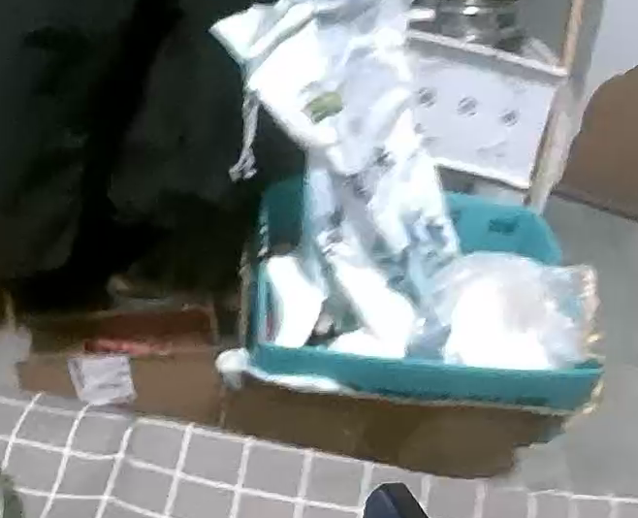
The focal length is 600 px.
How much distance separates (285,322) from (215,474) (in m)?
0.23

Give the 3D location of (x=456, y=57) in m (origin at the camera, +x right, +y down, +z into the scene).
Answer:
(0.173, -0.240, 0.682)

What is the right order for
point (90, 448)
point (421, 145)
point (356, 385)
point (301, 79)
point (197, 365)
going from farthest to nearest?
point (197, 365), point (421, 145), point (356, 385), point (301, 79), point (90, 448)

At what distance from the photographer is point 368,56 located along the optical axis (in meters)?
0.58

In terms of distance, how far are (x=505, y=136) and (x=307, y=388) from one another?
1.404 feet

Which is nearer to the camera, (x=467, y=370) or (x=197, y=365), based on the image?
(x=467, y=370)

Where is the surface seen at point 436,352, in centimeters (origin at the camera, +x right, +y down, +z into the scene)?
(11.6, 8.6, 56.8)

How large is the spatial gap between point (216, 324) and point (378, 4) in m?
0.45

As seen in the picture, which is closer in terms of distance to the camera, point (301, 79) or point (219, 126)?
point (301, 79)

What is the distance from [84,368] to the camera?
706 mm

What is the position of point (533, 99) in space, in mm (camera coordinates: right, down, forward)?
(275, -200, 701)

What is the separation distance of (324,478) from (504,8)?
682mm

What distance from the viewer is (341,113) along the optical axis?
512 mm

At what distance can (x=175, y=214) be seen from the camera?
654 millimetres

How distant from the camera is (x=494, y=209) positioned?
2.455 feet

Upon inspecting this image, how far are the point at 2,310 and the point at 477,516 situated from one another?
33.20 inches

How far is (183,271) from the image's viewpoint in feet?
3.04

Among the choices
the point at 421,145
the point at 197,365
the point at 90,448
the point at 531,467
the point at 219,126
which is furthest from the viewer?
the point at 531,467

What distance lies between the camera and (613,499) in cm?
39.6

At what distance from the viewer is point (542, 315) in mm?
580

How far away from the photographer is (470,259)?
1.874ft

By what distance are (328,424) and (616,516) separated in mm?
289

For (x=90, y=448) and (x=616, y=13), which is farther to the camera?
(x=616, y=13)
